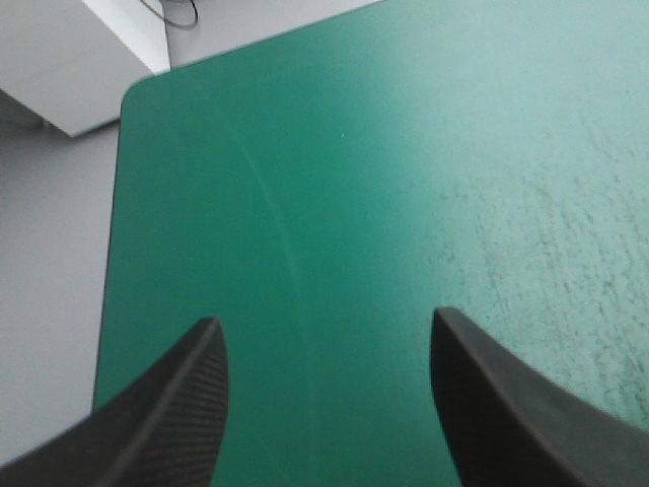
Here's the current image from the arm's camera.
Of point 221,145 and point 264,390, which is a longer way from the camera?
Answer:
point 221,145
Of point 358,470 and point 193,371, which is a longer way from the camera?
Answer:
point 358,470
Of point 239,420 and point 440,380, which is a longer way from the camera?
Answer:
point 239,420
Is point 640,227 more than 20 inches from where the picture was taken? (Y/N)
Answer:
N
